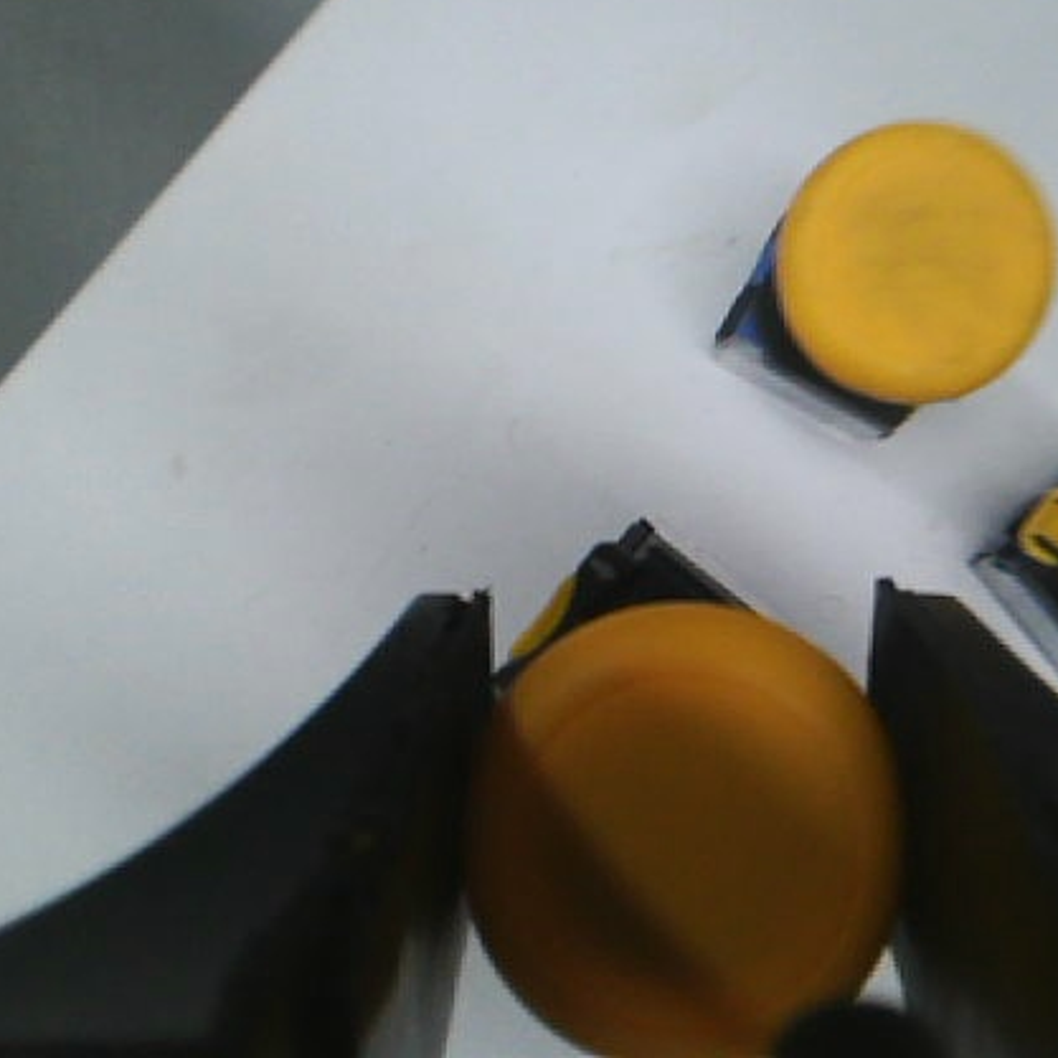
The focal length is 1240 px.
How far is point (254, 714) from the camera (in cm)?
23.0
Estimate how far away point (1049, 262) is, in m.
0.166
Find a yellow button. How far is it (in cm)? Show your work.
Location: (919, 247)
Endpoints: (816, 364), (1017, 163)
Apparent size = √((1017 - 816)² + (364 - 163)²) = 284 px
Actual size ≈ 3.8 cm
Distance = focal length × actual size / apparent size = 1240 × 3.8 / 284 = 16.6 cm
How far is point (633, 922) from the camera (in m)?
0.101
